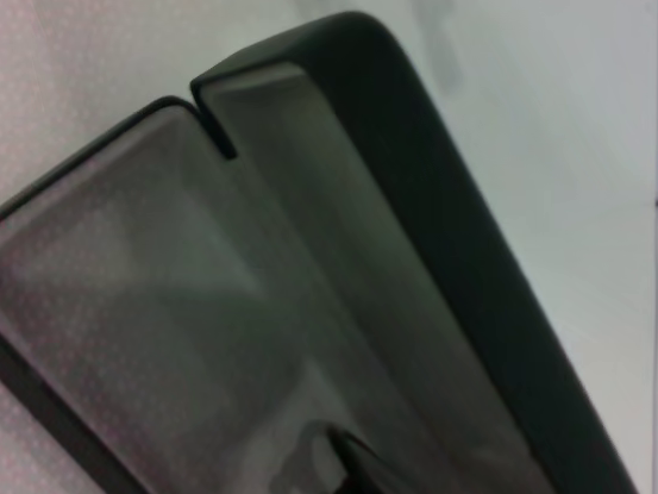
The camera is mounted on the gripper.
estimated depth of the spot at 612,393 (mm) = 324
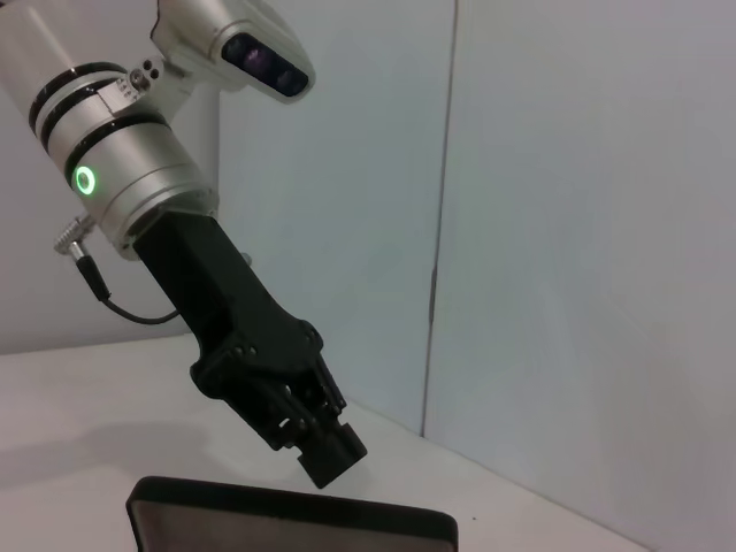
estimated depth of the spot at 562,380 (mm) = 500
